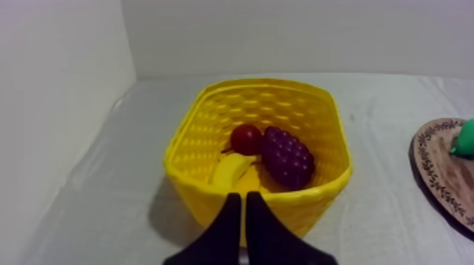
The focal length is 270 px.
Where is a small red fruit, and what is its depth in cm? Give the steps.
Position in the image: (246, 139)
Endpoints: (231, 135), (260, 142)
Span in the image = √((260 − 231)² + (142 − 135)²) = 30 px
True span ≈ 4.3 cm
Distance from the camera = focal length × true span / span in the image = 270 × 4.3 / 30 = 38.7 cm
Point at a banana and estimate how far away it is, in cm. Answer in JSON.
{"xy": [233, 172], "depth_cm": 36.5}
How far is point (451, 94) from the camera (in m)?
0.511
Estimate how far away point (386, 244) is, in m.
0.269
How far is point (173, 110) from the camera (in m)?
0.557
